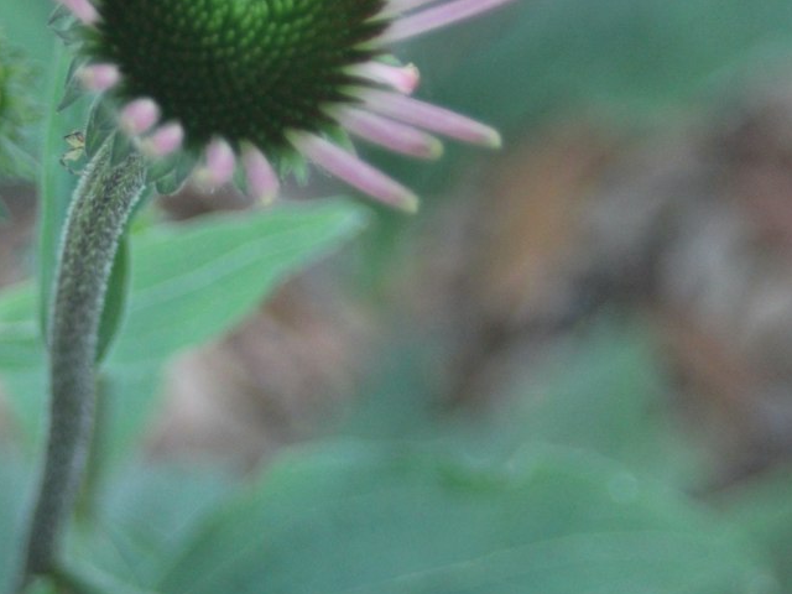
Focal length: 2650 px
**Quick one: depth of pixel column 185, row 89? Answer in cm. Format: JSON**
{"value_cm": 21.4}

**Depth-wise, which is further back, the green leaf at pixel column 456, row 562 or the branching stem at pixel column 79, row 339? Format: JSON**
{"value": "green leaf"}

**Checking: how far is the green cone disk florets at pixel column 234, row 0 from my camera right now? Answer in cm. Format: JSON**
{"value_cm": 21.5}

